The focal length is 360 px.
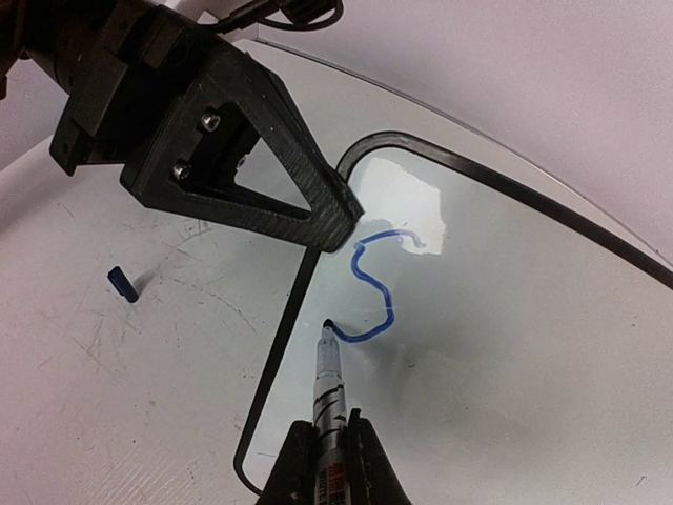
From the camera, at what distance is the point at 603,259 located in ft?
0.317

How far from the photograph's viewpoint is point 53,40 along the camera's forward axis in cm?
11.7

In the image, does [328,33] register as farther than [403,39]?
Yes

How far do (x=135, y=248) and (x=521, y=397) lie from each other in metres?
0.331

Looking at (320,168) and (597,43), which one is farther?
(597,43)

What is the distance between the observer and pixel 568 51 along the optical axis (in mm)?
344

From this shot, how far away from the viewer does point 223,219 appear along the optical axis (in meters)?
0.131

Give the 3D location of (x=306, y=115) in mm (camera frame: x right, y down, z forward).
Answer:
(-30, -187, 466)

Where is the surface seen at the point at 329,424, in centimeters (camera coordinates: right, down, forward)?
(0.0, 4.7, 9.2)

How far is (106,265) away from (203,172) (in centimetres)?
23.6

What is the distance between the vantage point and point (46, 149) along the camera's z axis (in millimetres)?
404

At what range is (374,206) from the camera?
0.126m

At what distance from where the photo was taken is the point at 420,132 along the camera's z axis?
461 millimetres

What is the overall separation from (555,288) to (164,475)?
0.846ft

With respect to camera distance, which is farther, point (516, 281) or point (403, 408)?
point (403, 408)

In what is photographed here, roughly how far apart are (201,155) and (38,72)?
1.618ft

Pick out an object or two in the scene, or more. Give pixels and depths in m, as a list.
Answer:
- curved blue S-shaped stroke (376,284): 0.132 m
- slim grey-and-black marker pen (329,384): 0.107 m

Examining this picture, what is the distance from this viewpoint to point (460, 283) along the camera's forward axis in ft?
0.394
